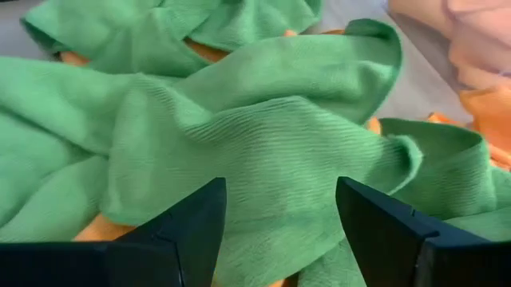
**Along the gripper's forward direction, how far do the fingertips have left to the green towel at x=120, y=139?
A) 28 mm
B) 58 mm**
B

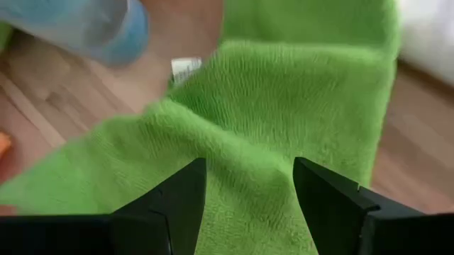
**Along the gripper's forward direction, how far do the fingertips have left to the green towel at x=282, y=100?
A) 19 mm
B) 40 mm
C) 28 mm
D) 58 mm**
B

